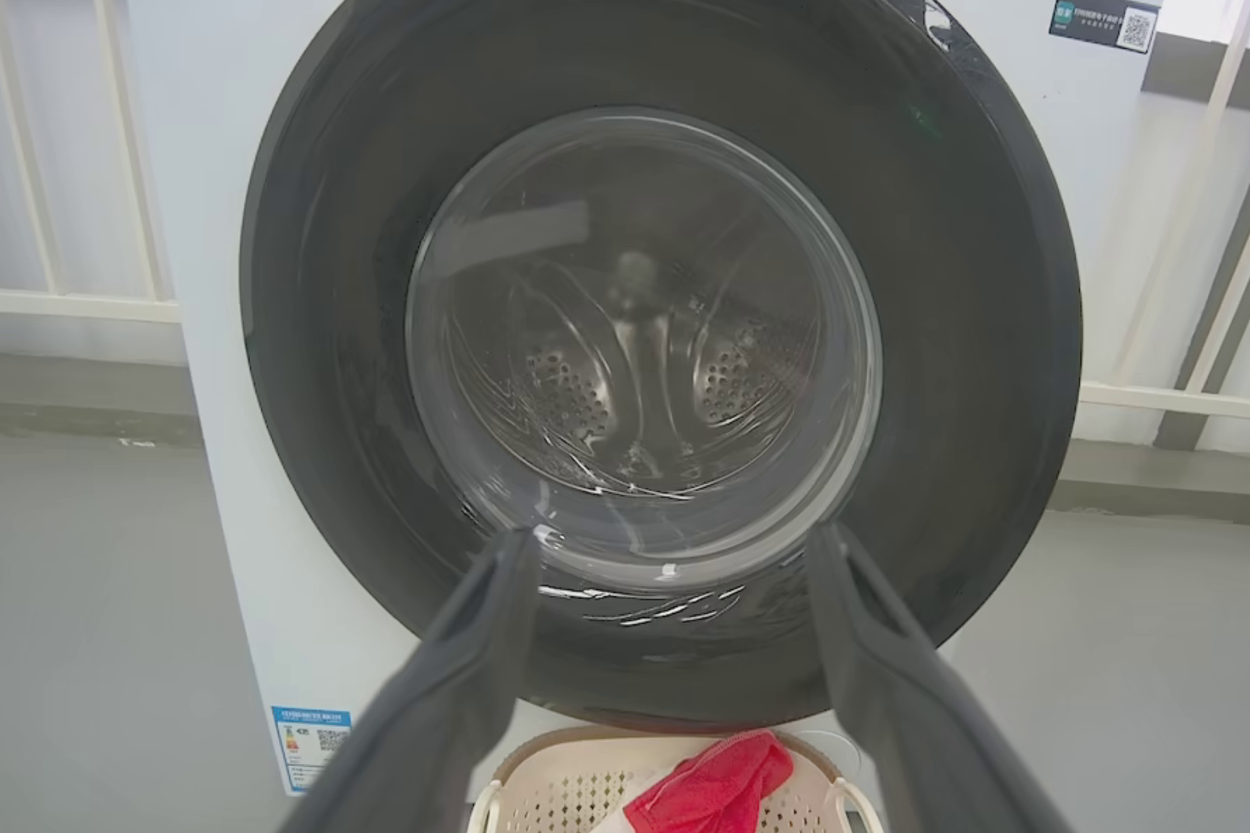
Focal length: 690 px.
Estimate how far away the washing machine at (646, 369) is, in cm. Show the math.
Real span ~ 53.7 cm
Edge pixels: (191, 369), (1078, 369)
Apparent span = 1078 - 191 = 887 px
Distance = focal length * real span / apparent span = 690 * 53.7 / 887 = 41.8 cm
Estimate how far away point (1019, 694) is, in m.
0.86
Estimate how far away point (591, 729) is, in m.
0.57
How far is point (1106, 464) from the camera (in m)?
1.52
